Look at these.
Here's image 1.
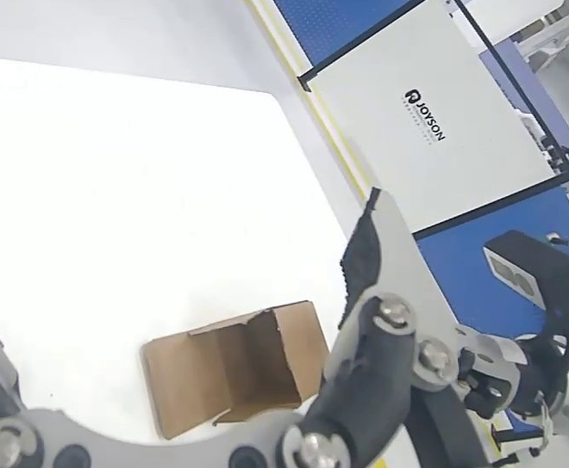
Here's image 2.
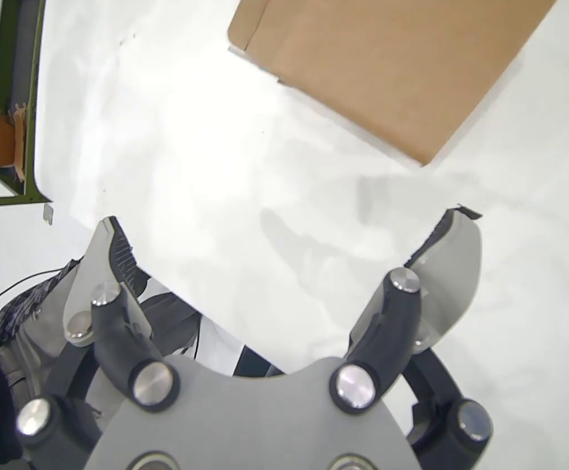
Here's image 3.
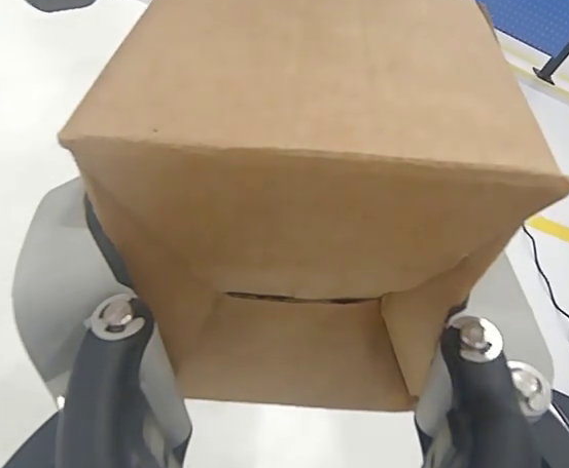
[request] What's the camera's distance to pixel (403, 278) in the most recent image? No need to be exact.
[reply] About 0.1 meters.
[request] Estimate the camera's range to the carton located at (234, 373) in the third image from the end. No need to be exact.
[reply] About 0.4 meters.
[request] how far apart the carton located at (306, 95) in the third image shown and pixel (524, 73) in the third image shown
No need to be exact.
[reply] About 3.5 meters.
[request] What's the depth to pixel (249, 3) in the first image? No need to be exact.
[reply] About 3.2 meters.
